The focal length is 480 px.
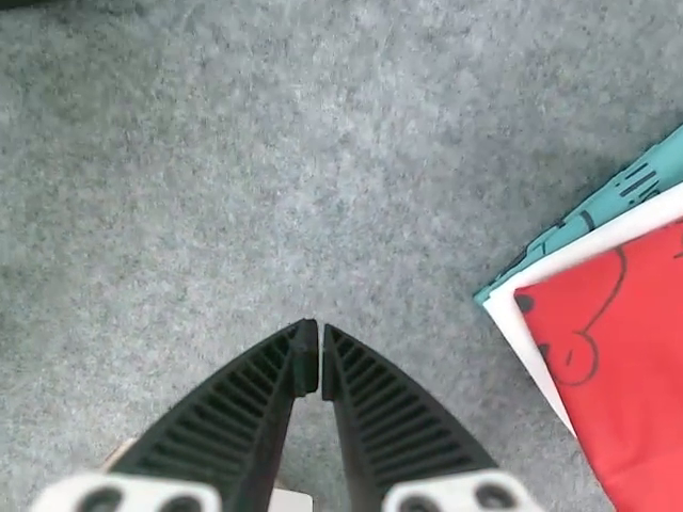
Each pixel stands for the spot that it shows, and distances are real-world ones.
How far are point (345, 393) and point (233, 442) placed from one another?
0.089 feet

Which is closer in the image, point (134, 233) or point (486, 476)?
point (486, 476)

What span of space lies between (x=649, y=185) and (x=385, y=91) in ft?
0.439

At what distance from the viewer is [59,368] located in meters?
0.257

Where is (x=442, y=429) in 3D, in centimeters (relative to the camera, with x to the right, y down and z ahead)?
(1.7, 3.3, 9.2)

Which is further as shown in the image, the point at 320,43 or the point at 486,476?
the point at 320,43

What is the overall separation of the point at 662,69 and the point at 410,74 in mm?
128

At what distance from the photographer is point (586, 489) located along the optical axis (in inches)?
11.20

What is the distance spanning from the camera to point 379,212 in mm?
249

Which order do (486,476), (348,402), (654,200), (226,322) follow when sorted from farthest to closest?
(226,322) > (654,200) > (348,402) > (486,476)

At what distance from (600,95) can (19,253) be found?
12.00 inches

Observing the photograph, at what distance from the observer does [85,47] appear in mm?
228

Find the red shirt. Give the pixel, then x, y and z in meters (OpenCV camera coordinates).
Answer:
(630, 373), at (0.131, 0.055, 0.228)

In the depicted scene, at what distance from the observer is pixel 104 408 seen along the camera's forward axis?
0.261 meters

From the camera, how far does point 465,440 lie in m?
0.089

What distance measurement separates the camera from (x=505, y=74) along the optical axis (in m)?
0.239

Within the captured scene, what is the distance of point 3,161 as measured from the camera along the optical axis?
23.7 cm

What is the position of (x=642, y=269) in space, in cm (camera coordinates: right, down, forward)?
(13.4, 0.6, 22.3)
